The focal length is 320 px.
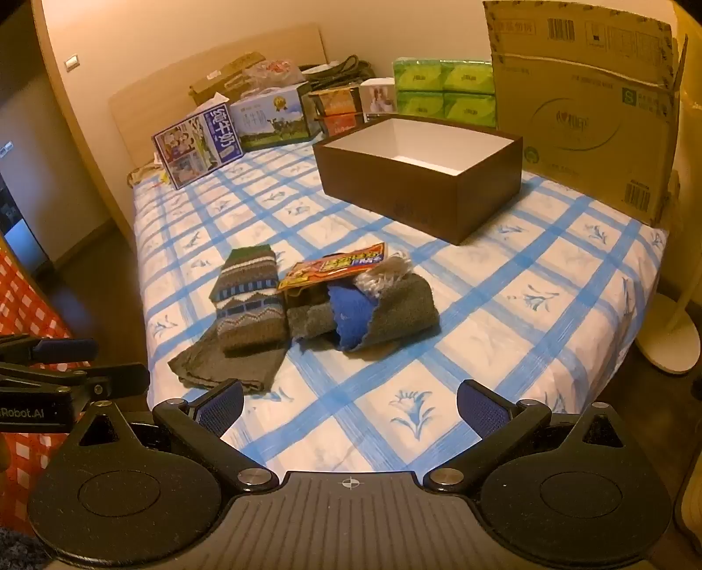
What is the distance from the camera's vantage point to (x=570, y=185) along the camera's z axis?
547mm

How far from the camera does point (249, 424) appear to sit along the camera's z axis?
33.3cm

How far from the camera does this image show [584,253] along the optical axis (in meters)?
0.414

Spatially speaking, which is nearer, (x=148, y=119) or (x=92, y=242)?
(x=148, y=119)

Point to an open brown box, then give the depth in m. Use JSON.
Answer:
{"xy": [421, 176], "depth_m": 0.447}

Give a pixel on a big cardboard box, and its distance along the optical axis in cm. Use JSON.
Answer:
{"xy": [588, 105], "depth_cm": 39.9}

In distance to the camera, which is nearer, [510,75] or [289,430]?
[289,430]

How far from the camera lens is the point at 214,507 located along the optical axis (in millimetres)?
46

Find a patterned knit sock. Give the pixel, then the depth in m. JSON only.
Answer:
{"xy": [250, 303], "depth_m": 0.412}

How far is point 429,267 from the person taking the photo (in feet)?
1.503

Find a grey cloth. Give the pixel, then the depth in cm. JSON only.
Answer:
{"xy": [220, 364], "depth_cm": 39.1}

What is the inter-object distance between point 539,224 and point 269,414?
507 mm

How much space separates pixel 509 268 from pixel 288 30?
198.8cm

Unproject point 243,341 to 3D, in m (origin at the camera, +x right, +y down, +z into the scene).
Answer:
(-0.131, 0.048, 0.387)

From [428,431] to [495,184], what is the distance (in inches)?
15.92

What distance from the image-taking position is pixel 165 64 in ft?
4.030

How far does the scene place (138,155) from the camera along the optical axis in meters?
1.381

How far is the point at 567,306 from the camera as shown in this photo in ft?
1.173

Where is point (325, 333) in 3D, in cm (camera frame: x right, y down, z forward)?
(-3.0, 4.0, 40.7)

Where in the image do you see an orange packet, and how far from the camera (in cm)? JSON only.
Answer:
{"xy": [336, 268], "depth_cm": 41.5}

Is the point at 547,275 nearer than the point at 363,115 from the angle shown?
Yes

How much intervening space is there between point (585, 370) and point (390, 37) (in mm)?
1646

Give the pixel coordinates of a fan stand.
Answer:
[669,333]
